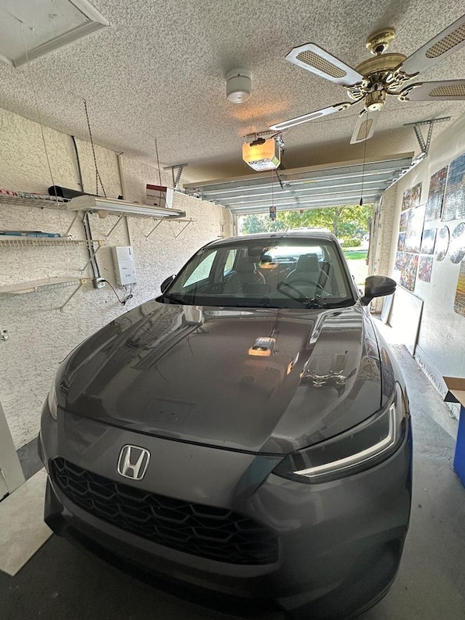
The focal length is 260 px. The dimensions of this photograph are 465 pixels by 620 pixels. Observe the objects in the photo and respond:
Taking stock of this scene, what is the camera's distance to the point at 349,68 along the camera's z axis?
1.41 m

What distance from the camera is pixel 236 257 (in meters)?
2.07

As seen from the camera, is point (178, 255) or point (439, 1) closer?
point (439, 1)

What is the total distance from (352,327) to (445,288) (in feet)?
6.32

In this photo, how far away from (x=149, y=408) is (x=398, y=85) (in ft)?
7.43

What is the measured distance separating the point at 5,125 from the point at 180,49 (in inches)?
57.5

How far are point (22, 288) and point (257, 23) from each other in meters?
2.05

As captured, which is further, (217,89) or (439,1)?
(217,89)

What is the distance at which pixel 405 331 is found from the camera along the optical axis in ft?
12.0

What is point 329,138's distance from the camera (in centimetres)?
308

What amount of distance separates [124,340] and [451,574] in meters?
1.80

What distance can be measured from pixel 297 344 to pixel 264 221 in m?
7.07

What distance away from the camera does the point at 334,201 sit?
17.0 feet

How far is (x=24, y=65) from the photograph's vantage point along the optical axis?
1.48 metres

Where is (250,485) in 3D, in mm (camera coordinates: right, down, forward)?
(47, 471, 692)

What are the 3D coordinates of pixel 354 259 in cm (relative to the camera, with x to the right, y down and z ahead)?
(401, -166, 881)

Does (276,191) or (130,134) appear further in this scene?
(276,191)

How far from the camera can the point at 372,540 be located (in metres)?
0.71

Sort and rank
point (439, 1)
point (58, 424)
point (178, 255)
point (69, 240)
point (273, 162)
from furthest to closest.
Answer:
1. point (178, 255)
2. point (273, 162)
3. point (69, 240)
4. point (439, 1)
5. point (58, 424)

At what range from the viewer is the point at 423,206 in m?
3.29

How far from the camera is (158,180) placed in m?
3.68

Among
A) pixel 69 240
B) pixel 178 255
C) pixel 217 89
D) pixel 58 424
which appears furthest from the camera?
pixel 178 255

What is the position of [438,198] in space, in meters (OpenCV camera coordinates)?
(2.14, -1.16, 2.83)
